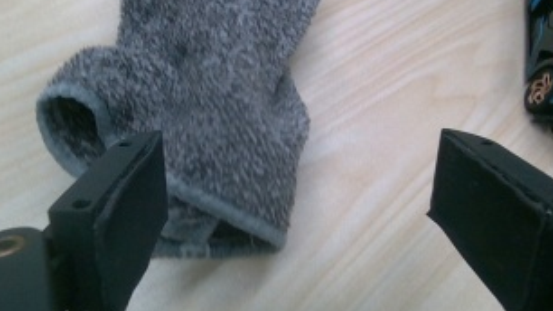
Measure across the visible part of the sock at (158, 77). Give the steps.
True size ≈ 8.6 cm
Opposite edges: (63, 65), (298, 95)
Size in the image = √((298 − 63)² + (95 − 65)²) = 237 px
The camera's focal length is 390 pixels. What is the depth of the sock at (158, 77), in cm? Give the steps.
Distance from the camera = focal length × true size ÷ size in the image = 390 × 8.6 ÷ 237 = 14.2 cm
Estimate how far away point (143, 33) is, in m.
0.163
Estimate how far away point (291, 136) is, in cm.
12.9
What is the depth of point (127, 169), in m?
0.078
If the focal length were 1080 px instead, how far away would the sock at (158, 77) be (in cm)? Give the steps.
Distance from the camera = focal length × true size ÷ size in the image = 1080 × 8.6 ÷ 237 = 39.2 cm
